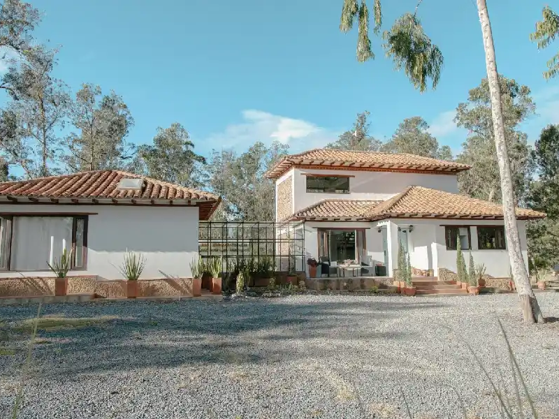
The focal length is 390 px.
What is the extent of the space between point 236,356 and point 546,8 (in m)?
14.9

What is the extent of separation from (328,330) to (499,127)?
671 centimetres

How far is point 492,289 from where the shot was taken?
16031 millimetres

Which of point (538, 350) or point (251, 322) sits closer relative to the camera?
point (538, 350)

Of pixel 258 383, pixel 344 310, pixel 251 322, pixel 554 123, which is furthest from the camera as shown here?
pixel 554 123

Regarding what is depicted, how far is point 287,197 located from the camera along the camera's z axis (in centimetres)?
2099

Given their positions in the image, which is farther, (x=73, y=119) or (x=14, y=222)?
(x=73, y=119)

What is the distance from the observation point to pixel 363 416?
3.96 meters

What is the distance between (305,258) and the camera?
678 inches

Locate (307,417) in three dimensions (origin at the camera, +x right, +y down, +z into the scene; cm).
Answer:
(28, 211, 397)

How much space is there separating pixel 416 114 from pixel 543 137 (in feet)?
64.5

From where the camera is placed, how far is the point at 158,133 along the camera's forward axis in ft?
133

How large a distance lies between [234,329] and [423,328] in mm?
4089

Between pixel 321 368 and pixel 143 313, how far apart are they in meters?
5.80

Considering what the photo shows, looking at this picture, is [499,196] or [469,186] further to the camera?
[469,186]

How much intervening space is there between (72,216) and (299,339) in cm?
888

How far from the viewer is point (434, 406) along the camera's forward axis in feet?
14.1

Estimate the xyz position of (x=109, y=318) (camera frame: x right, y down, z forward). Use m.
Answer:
(-3.92, 2.52, 8.97)

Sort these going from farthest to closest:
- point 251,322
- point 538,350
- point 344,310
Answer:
point 344,310
point 251,322
point 538,350

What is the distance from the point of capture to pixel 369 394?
4.63 m

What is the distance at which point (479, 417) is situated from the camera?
4034mm

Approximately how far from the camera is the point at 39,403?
13.7 ft

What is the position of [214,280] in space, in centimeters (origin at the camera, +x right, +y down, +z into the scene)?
(-214, 234, 1292)
